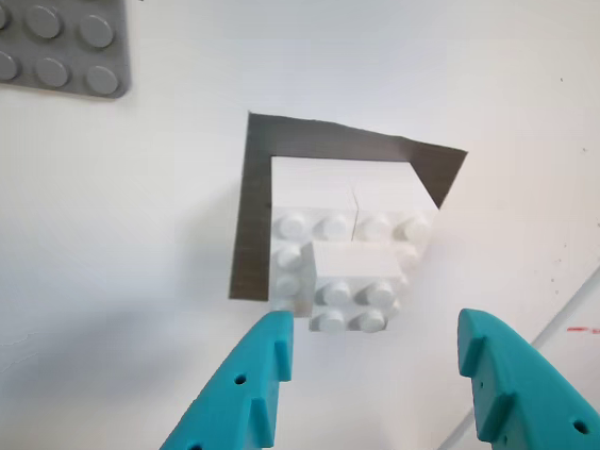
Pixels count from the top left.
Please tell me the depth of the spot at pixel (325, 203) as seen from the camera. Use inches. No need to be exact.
around 3 in
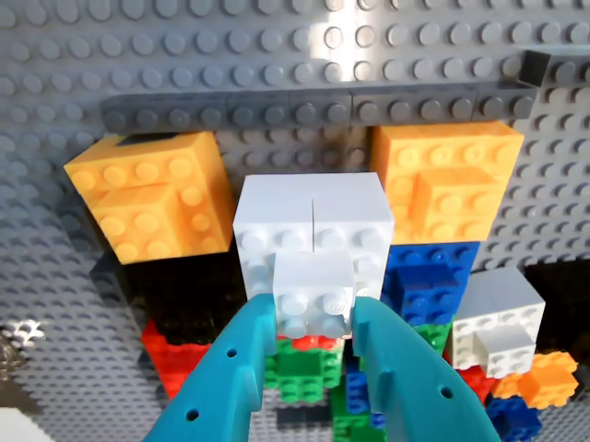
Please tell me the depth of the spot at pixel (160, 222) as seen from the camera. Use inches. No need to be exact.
around 3 in
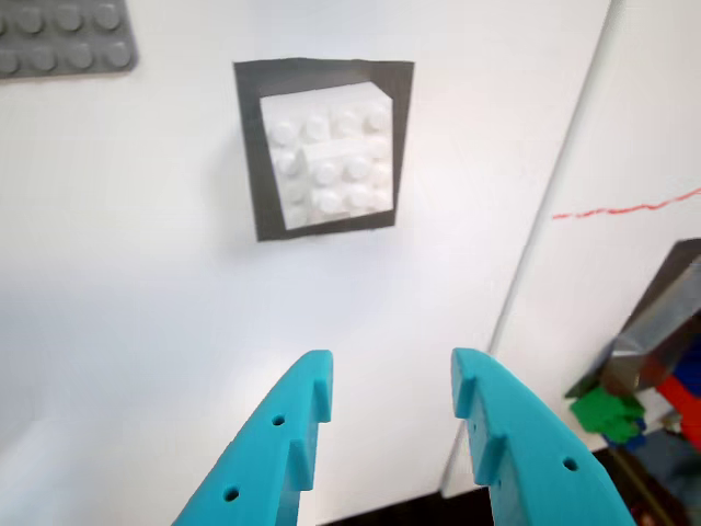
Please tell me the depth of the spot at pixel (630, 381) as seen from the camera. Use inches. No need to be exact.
around 9 in
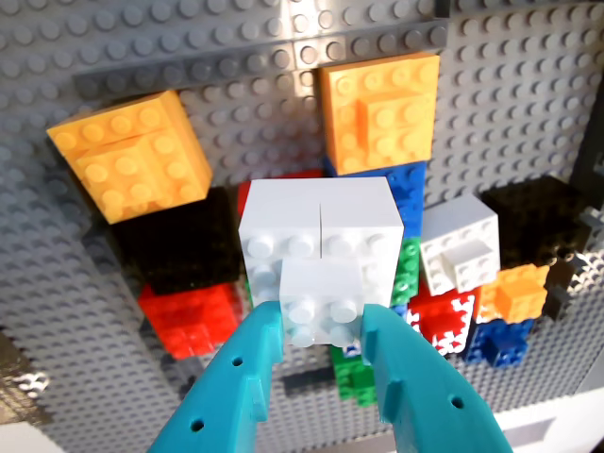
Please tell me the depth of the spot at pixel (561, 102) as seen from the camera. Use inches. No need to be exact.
around 5 in
